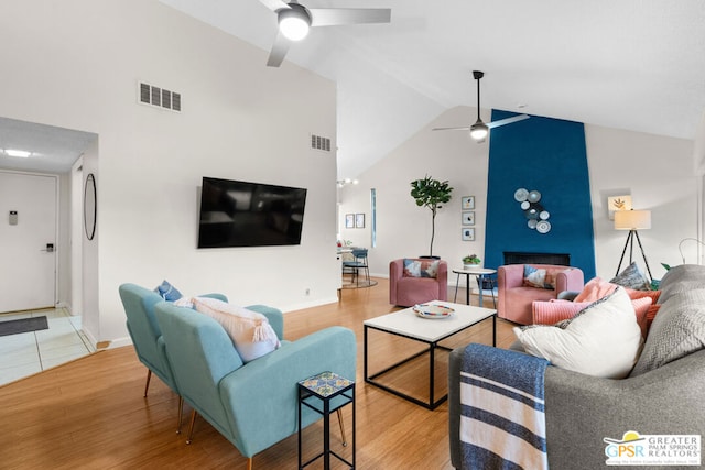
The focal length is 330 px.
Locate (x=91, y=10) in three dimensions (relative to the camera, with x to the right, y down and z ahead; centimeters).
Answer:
(-259, -223, 333)

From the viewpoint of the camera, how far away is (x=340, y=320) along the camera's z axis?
15.1 feet

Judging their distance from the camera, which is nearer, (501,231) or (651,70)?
(651,70)

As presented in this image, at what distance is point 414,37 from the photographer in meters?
3.84

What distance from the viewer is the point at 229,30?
425cm

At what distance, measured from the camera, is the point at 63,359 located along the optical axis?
3273mm

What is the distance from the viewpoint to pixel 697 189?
4.66 metres

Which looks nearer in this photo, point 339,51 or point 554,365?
point 554,365

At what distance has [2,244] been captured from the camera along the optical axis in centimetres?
477

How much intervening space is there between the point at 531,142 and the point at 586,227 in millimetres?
1774

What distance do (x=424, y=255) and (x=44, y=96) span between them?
262 inches

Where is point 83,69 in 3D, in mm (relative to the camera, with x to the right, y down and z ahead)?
(-2661, -1632, 3309)

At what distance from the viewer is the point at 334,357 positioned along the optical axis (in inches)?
74.7

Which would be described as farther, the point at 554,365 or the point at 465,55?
the point at 465,55

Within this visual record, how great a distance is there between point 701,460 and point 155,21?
520 centimetres

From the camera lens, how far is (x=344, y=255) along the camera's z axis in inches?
379

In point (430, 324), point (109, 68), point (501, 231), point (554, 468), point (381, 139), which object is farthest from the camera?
point (381, 139)

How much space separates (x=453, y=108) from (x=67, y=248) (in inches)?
295

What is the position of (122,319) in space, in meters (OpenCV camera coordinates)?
(-2.50, 0.92, 3.65)

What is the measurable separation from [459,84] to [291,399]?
198 inches

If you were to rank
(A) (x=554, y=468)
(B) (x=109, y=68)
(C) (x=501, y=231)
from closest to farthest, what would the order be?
1. (A) (x=554, y=468)
2. (B) (x=109, y=68)
3. (C) (x=501, y=231)

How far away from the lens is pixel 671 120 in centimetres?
408

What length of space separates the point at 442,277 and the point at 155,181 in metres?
3.97
